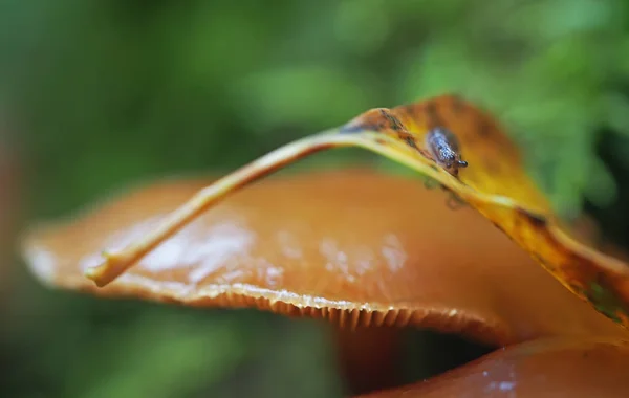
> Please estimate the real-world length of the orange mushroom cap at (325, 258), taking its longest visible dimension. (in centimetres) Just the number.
4.5
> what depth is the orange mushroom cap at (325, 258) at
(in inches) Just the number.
2.8
